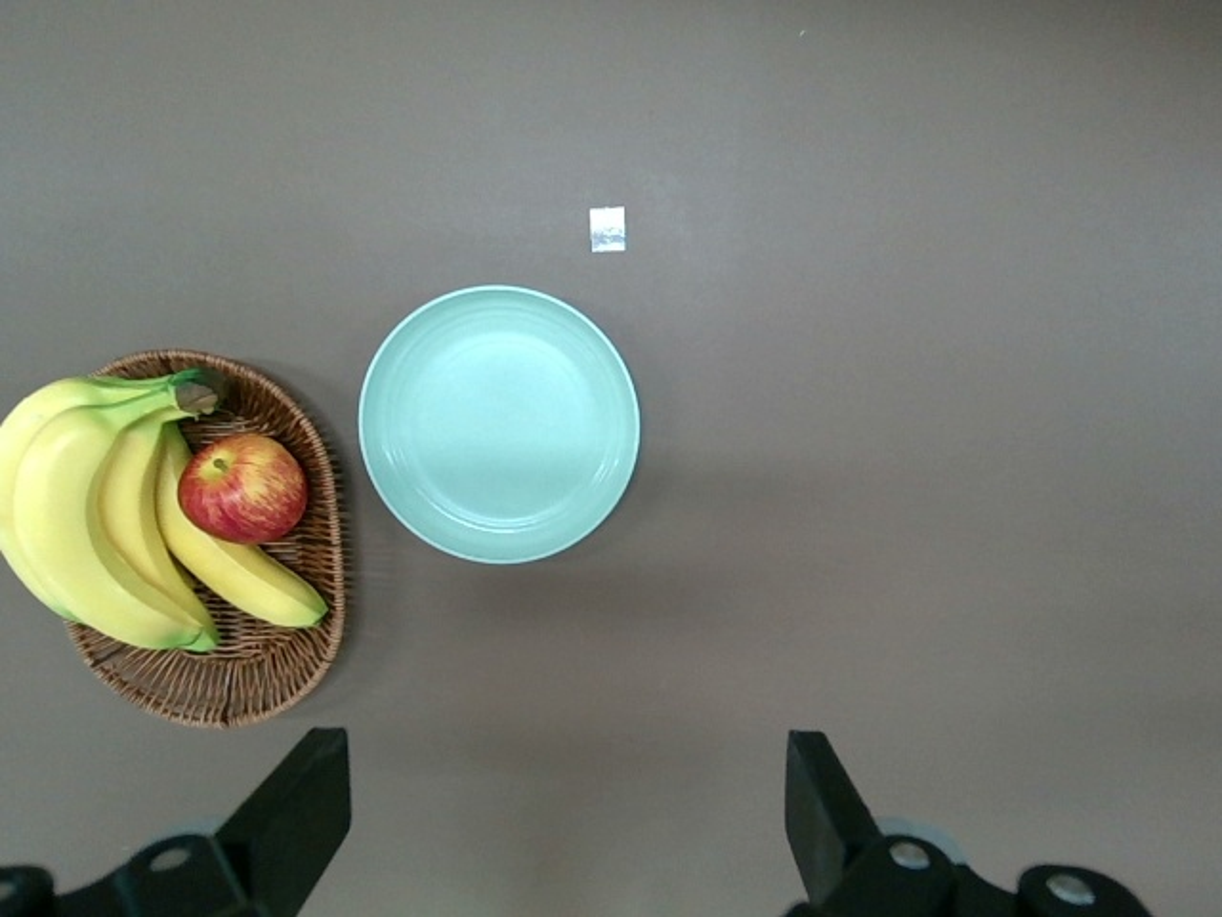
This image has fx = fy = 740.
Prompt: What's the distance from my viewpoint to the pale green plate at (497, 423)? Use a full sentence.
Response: The distance between the camera and the pale green plate at (497, 423) comes out to 54 cm.

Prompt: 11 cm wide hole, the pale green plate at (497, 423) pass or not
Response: no

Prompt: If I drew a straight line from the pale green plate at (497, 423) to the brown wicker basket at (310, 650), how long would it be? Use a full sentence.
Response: The direct distance between the pale green plate at (497, 423) and the brown wicker basket at (310, 650) works out to 22 cm.

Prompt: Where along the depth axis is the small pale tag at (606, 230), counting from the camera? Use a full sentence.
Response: The small pale tag at (606, 230) sits 52 cm from the camera.

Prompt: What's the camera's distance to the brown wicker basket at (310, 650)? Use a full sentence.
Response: The z-distance from the camera to the brown wicker basket at (310, 650) is 55 cm.

